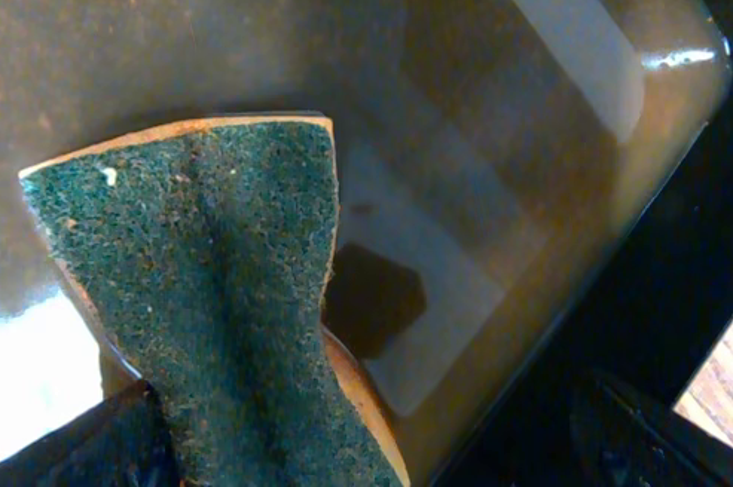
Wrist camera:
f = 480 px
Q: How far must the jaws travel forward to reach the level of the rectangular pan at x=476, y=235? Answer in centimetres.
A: 4.7 cm or so.
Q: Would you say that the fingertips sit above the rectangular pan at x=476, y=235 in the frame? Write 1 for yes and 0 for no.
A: 0.
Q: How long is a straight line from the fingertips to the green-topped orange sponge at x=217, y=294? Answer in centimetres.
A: It's 3.6 cm.
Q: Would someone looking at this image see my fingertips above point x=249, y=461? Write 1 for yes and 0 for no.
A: 1.
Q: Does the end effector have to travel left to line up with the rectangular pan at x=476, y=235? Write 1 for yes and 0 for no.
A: 0
